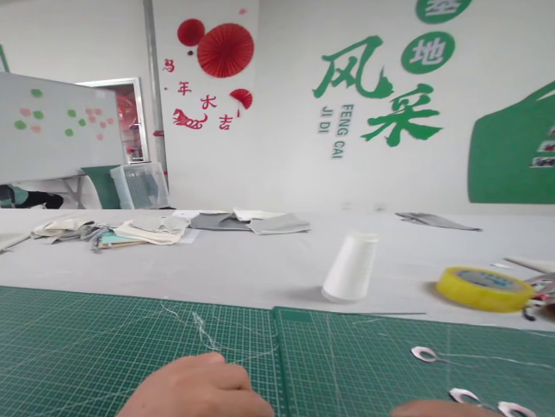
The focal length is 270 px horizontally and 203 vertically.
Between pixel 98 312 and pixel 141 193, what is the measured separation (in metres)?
2.433

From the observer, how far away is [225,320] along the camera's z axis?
41.4cm

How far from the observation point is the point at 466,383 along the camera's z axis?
383 millimetres

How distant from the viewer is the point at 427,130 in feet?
10.974

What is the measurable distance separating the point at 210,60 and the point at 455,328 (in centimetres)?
277.3

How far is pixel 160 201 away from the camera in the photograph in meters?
2.693

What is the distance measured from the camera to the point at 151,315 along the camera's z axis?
0.397m

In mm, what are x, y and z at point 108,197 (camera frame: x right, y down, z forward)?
(-1649, -174, 2338)

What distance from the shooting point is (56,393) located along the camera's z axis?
225mm

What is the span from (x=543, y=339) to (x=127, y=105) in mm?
3695

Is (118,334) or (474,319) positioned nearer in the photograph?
(118,334)

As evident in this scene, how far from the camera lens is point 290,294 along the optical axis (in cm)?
54.3

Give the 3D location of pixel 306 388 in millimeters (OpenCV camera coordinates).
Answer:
(35, 282, 316)

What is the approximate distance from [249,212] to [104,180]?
2.006 meters

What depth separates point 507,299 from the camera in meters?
0.588

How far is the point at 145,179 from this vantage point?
2557mm

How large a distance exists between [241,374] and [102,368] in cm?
24.4

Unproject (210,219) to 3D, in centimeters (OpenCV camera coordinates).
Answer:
(-24.8, 5.1, 99.0)

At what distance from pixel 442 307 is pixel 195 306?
0.442m
